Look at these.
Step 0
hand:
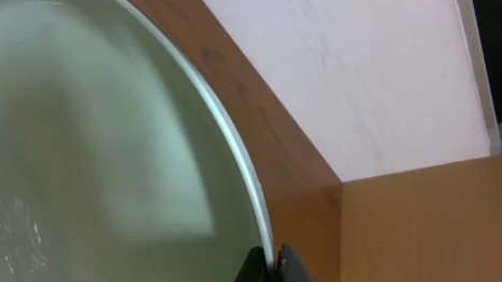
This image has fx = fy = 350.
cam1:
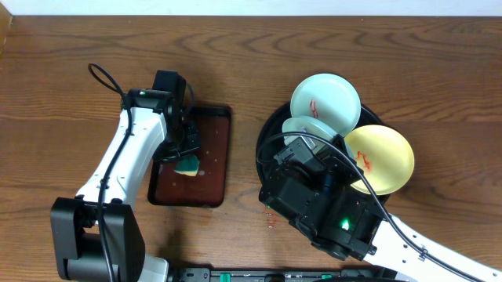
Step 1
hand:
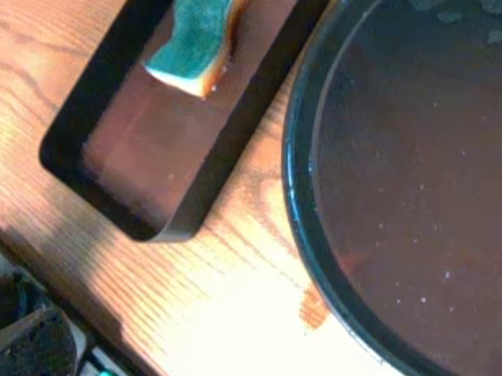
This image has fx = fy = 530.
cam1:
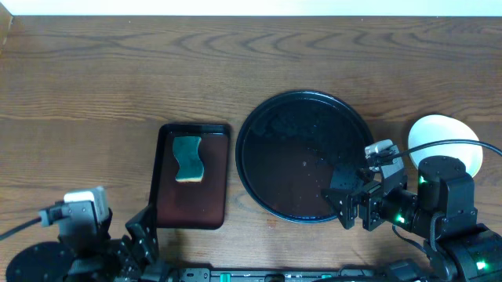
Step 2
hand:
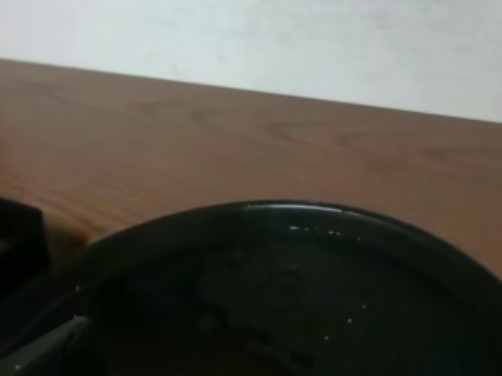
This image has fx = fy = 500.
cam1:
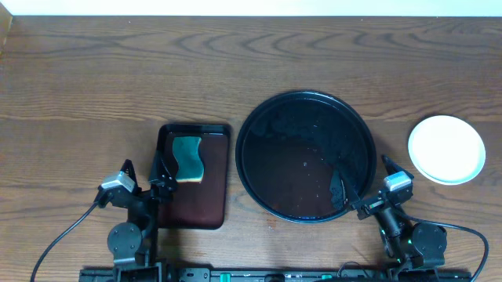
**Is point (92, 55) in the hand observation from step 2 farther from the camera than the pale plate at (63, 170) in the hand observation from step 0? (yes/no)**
Yes

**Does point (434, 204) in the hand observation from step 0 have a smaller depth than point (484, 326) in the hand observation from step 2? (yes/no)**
No

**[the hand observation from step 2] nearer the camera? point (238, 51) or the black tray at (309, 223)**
The black tray at (309, 223)

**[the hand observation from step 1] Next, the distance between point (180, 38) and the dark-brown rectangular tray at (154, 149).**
Around 10.2 cm

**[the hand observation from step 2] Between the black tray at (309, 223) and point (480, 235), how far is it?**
Around 14.0 cm

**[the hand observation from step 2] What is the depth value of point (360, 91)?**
Around 62.8 cm

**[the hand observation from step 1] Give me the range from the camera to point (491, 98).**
Around 33.2 cm

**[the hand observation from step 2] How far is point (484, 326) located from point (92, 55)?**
Around 74.1 cm

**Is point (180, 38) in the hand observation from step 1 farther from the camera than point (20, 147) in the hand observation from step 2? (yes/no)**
No

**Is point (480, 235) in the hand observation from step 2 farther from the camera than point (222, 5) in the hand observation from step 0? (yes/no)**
No

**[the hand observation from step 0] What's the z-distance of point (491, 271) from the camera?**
Around 62.3 cm

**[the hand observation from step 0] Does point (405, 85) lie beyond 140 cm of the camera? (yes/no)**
No

